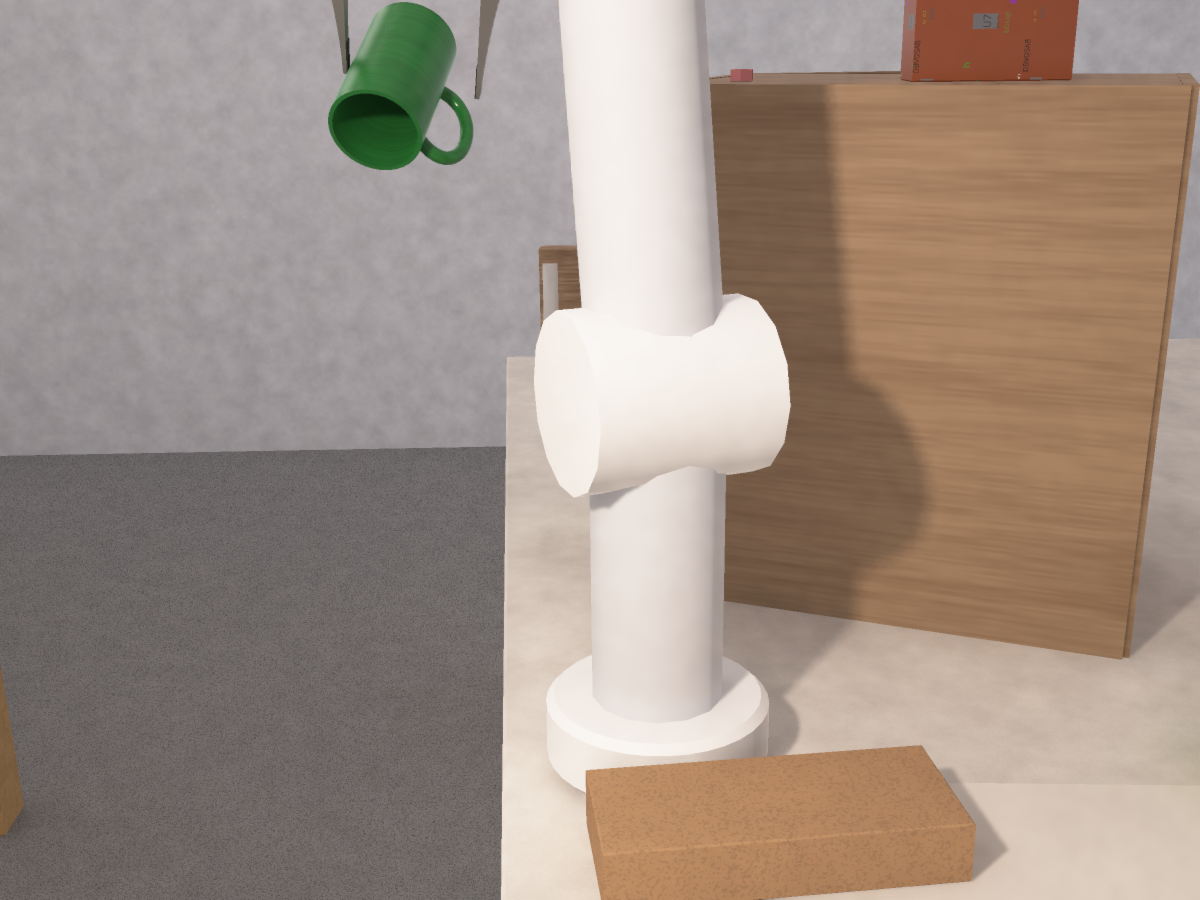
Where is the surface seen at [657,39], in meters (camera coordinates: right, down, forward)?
(0.024, -0.172, 0.551)

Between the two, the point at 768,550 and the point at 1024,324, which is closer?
the point at 1024,324

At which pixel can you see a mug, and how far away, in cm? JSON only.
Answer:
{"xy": [407, 76], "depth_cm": 90.4}

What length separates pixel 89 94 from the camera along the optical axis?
3713mm

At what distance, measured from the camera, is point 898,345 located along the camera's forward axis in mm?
749

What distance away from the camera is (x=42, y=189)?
12.432ft

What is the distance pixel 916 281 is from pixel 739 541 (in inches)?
7.74

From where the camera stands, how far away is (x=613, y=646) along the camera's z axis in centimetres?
61.7

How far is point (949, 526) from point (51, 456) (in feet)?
12.328

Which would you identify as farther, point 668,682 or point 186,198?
point 186,198

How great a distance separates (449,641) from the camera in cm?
276.4

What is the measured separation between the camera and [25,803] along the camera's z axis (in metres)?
2.199

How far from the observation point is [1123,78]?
2.470 ft

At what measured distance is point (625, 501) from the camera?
0.590 m

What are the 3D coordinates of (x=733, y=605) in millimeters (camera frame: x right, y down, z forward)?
(85, 99, 831)

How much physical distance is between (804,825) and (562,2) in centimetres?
36.6

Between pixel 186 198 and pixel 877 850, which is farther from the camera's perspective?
pixel 186 198

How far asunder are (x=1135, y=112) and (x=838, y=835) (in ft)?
1.299
